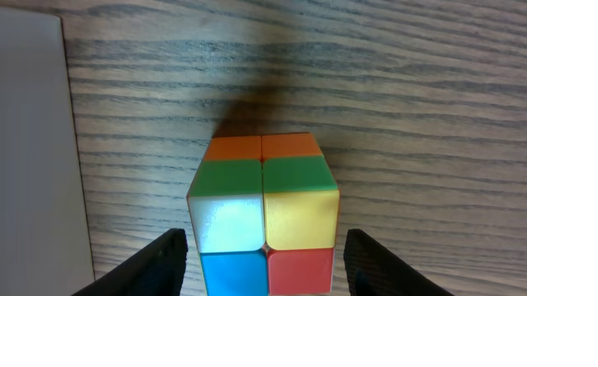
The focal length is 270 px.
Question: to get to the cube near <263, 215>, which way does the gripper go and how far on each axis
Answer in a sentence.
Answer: The fingertips will meet the cube near <263, 215> after a gripper-frame move of 0.001 m right, 0.016 m up and 0.004 m back.

